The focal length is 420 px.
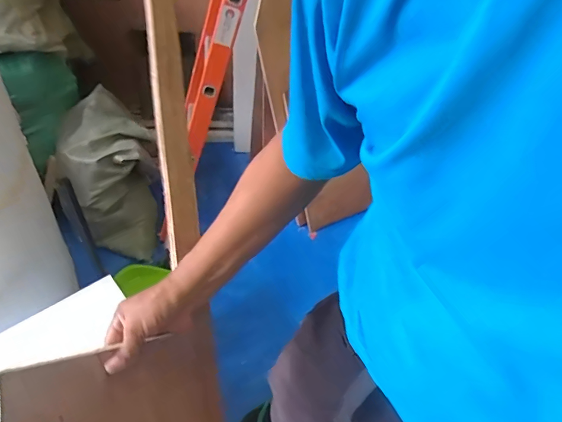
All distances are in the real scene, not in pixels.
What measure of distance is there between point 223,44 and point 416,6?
3.127ft

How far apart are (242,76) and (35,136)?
857 mm

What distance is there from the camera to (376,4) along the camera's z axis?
0.216m

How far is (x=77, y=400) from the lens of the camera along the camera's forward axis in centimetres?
47.0

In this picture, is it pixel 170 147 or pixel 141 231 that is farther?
pixel 141 231

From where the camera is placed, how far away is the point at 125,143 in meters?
1.501

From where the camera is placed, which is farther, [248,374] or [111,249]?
[111,249]

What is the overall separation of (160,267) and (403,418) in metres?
1.282

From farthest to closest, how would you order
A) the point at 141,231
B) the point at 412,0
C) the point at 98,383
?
the point at 141,231
the point at 98,383
the point at 412,0

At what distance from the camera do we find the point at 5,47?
1368mm

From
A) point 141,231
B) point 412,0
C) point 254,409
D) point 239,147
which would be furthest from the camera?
point 239,147

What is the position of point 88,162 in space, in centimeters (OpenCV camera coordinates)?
(-65.0, -16.5, 141.1)

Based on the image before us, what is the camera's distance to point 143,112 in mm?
2287

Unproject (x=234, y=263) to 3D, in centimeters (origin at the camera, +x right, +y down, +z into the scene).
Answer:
(-5.7, 6.5, 51.7)

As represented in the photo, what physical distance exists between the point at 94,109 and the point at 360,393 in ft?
4.899

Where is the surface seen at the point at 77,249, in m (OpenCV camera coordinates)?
(-0.772, 0.145, 1.594)

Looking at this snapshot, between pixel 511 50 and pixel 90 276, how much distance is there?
1.673 metres

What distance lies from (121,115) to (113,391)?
4.589ft

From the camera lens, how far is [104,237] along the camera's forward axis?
154.8 cm

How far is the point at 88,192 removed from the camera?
1.449m

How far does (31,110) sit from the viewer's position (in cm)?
147.4

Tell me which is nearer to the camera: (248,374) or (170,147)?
(170,147)

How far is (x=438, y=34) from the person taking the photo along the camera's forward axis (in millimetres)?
201
